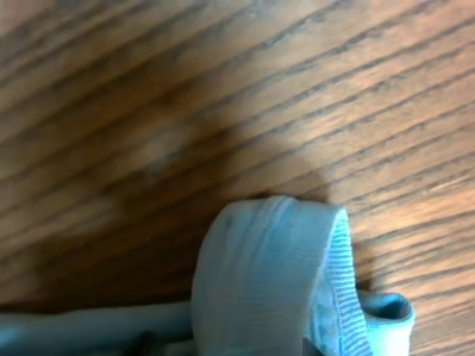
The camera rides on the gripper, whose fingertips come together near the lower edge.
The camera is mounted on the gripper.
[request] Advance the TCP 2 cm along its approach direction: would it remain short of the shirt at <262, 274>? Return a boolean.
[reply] False
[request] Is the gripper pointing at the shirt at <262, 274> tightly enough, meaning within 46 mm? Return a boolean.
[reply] True
